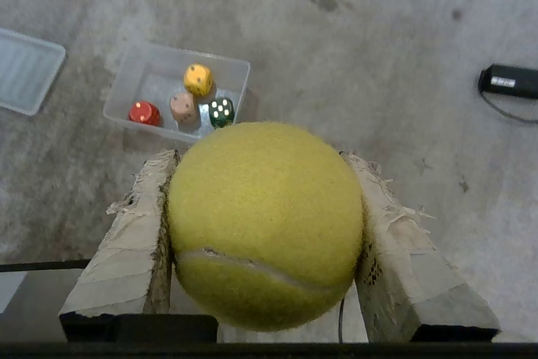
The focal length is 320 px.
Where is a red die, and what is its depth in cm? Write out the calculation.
Pixel: (144, 112)
Opposite edges: (130, 109), (159, 115)
Size in the image = sqrt((159 - 130)^2 + (115 - 109)^2) = 30 px
Real size: about 6.0 cm
Depth = focal length * real size / size in the image = 320 * 6.0 / 30 = 64.0 cm
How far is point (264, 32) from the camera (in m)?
0.731
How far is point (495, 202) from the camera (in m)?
0.619
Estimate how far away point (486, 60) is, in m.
0.670
